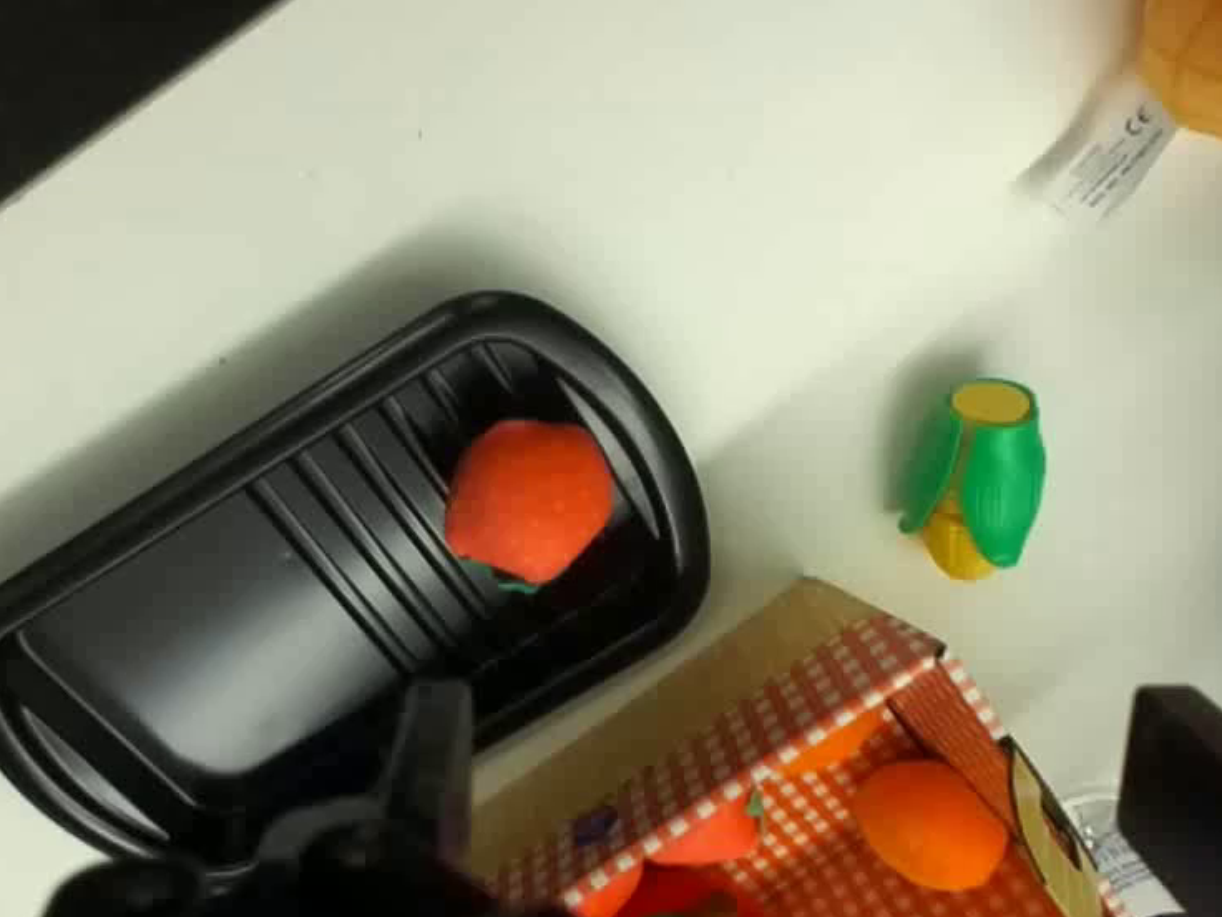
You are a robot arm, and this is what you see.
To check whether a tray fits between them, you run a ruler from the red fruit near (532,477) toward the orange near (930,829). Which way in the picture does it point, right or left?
Right.

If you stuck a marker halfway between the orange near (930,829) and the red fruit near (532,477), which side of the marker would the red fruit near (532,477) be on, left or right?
Left.

